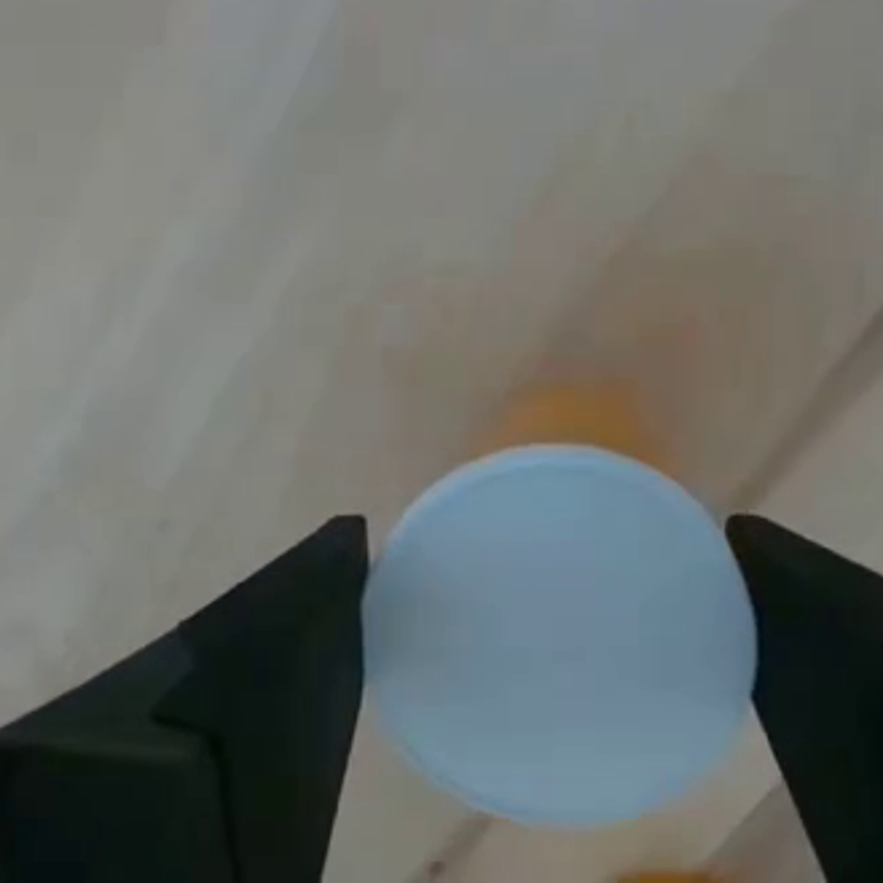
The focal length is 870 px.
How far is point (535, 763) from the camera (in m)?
0.101
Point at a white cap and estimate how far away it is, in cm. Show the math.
Location: (559, 613)
Edge pixels: (559, 446), (559, 822)
Size in the image = 822 − 446 = 376 px
Actual size ≈ 4.5 cm
Depth = focal length × actual size ÷ size in the image = 870 × 4.5 ÷ 376 = 10.4 cm
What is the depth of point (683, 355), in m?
0.165
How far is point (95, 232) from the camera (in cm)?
16.9
